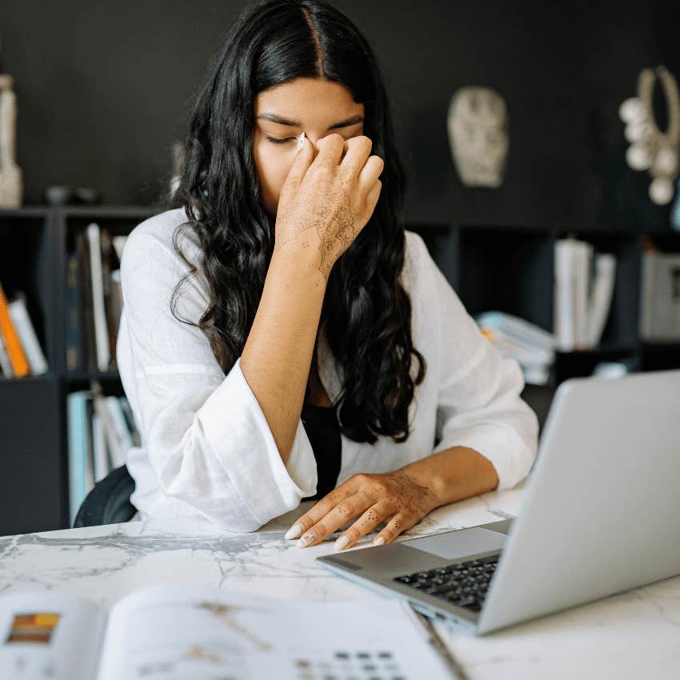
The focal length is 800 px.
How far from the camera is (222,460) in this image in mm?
947

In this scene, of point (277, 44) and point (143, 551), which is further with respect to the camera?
point (277, 44)

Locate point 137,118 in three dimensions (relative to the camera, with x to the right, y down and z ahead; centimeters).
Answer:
(-61, -66, 241)

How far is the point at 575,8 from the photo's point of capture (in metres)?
3.10

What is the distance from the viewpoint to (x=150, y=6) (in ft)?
7.88

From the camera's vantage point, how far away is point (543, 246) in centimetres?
274

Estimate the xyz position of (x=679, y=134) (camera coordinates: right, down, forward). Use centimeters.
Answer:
(127, -77, 301)

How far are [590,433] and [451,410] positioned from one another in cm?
85

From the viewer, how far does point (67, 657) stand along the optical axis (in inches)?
21.3

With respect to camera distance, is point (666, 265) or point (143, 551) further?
point (666, 265)

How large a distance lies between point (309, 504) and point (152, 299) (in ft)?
1.23

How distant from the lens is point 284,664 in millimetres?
542

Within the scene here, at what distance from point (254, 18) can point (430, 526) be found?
2.64 feet

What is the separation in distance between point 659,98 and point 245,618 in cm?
330

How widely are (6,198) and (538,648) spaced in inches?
74.0

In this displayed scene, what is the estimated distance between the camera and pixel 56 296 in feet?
6.79

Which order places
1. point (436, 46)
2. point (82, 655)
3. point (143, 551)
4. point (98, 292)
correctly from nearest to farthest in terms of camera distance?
1. point (82, 655)
2. point (143, 551)
3. point (98, 292)
4. point (436, 46)

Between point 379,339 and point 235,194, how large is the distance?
0.33 m

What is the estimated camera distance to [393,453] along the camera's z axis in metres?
1.38

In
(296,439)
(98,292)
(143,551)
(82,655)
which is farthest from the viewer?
(98,292)

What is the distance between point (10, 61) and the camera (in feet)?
7.43

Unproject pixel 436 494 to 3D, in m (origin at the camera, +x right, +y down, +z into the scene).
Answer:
(0.13, 0.20, 1.06)

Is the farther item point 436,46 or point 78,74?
point 436,46
